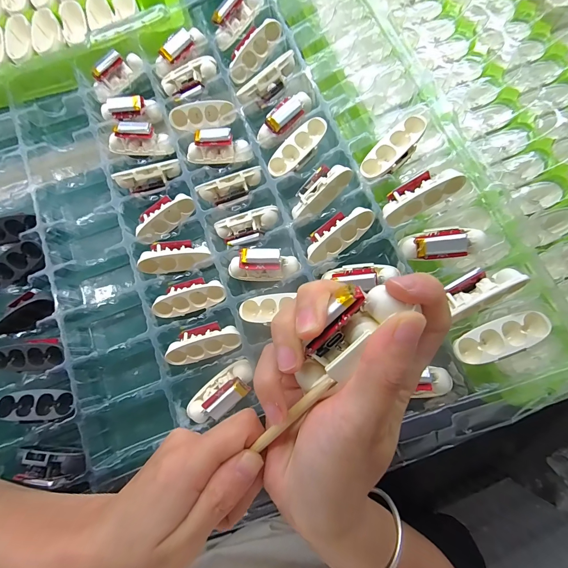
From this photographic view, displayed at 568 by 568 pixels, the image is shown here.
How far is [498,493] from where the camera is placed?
75.3 cm

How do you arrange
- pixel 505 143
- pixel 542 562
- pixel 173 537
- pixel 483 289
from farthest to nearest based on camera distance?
pixel 542 562 → pixel 505 143 → pixel 483 289 → pixel 173 537

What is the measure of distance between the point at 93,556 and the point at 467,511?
86.4 centimetres

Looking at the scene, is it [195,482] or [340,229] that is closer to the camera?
[195,482]

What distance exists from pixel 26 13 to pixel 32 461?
0.480 metres

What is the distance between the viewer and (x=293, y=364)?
12.4cm

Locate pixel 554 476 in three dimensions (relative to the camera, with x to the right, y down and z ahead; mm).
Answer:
(674, 481, 730)

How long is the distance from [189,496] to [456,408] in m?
0.169

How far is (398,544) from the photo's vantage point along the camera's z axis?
0.567 ft

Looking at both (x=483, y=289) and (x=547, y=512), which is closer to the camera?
(x=483, y=289)

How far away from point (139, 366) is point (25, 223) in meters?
0.176

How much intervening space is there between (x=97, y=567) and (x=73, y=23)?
1.722ft

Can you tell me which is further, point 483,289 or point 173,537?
point 483,289

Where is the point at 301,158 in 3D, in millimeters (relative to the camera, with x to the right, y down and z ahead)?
(16, -115, 267)

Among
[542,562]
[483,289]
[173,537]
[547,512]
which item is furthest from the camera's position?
[547,512]

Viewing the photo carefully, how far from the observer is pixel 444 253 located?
0.223 meters

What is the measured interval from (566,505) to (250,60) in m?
1.063

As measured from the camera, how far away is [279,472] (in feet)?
0.454

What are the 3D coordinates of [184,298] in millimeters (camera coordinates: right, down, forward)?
(-87, 12, 256)

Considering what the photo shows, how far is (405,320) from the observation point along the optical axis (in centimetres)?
10.7

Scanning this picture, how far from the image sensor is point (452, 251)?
221 mm

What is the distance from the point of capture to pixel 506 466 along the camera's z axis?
0.850m

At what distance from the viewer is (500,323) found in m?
0.202
